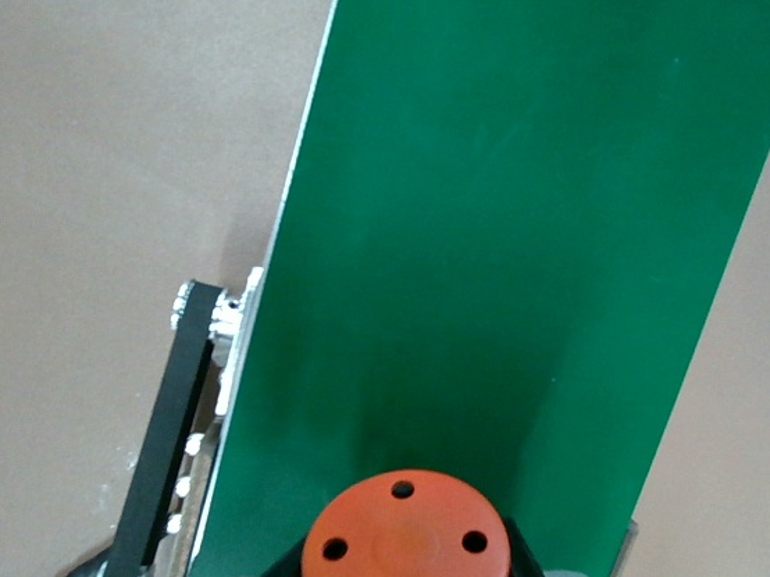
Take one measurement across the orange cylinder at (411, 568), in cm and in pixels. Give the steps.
True size ≈ 4.6 cm
Edge pixels: (303, 568), (509, 568)
Size in pixels = 509 − 303 = 206 px
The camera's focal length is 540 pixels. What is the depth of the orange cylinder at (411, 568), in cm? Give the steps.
Distance from the camera = focal length × true size / size in pixels = 540 × 4.6 / 206 = 12.1 cm
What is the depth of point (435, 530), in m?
0.126
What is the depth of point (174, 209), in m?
0.211
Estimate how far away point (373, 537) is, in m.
0.125
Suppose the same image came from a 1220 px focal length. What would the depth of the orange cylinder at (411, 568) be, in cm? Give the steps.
Distance from the camera = focal length × true size / size in pixels = 1220 × 4.6 / 206 = 27.2 cm
